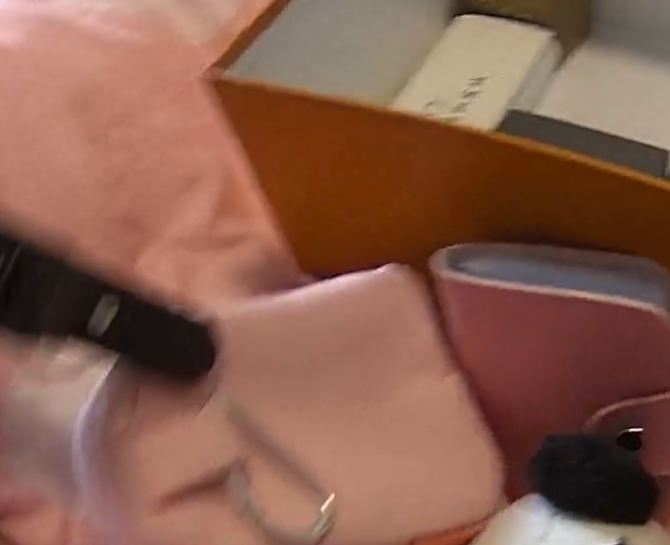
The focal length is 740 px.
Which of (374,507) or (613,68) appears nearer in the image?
(374,507)

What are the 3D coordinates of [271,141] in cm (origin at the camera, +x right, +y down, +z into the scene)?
(-2.3, -4.7, 26.8)

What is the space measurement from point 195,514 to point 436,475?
7.1 centimetres

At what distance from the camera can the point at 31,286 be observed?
0.12 m

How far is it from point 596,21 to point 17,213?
12.19 inches

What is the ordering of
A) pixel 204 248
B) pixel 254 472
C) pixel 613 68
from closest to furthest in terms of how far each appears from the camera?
pixel 254 472 < pixel 204 248 < pixel 613 68

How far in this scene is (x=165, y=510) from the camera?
188 mm

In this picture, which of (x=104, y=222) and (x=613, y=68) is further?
(x=613, y=68)

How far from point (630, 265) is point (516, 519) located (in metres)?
0.08

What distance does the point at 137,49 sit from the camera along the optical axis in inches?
13.75

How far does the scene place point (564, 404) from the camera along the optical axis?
0.721 feet

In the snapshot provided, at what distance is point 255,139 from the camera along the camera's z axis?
0.896ft

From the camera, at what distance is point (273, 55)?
0.28 m

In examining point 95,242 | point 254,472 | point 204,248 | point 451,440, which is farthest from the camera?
point 204,248

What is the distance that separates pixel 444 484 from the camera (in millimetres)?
214

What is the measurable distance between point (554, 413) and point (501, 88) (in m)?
0.17

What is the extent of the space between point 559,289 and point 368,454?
7.1 cm

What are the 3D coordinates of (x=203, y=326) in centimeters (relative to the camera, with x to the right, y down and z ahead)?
(-3.0, 1.2, 17.3)

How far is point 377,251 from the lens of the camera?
0.29 m

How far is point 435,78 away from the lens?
35.6 cm

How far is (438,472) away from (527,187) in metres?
0.09

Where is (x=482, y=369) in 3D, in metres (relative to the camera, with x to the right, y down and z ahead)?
(0.046, 0.030, 0.231)
